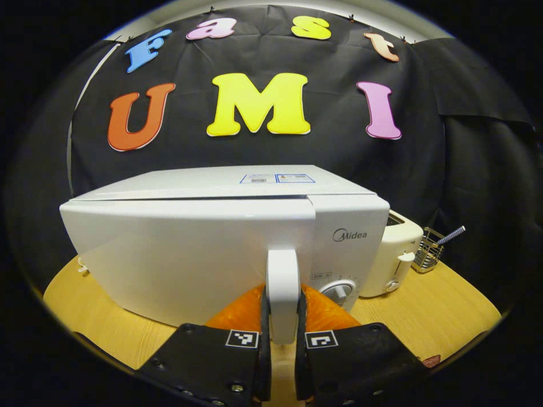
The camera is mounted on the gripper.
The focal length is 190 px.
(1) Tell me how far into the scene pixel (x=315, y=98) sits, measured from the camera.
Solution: 526 millimetres
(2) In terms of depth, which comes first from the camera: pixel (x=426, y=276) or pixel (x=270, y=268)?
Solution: pixel (x=270, y=268)
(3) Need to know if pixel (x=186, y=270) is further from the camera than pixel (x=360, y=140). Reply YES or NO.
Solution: NO
